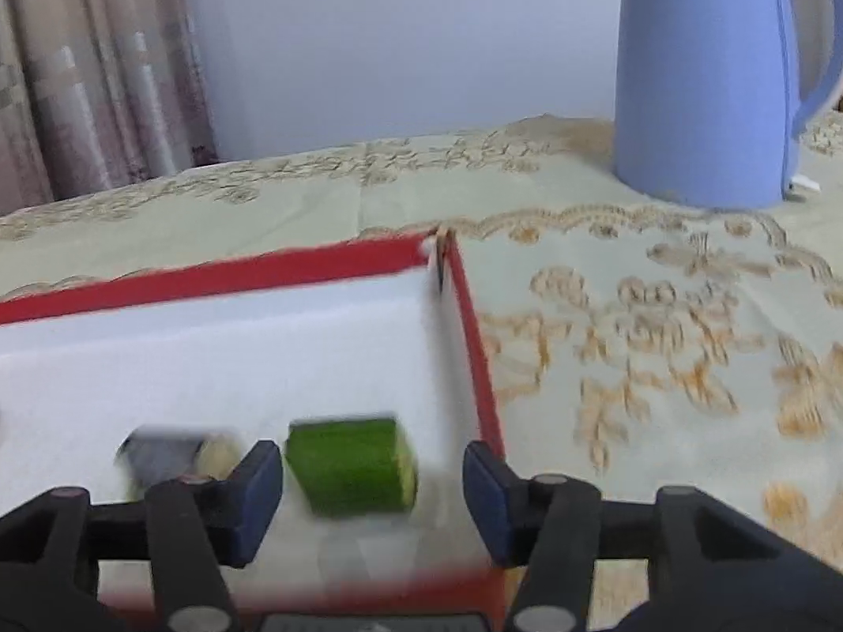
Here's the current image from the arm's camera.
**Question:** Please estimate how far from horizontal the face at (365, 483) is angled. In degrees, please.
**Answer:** ~75°

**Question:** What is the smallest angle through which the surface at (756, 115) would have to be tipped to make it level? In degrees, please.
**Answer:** ~85°

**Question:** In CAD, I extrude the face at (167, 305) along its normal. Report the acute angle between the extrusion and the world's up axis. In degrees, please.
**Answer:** ~71°

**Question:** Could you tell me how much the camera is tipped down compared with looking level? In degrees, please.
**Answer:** ~32°

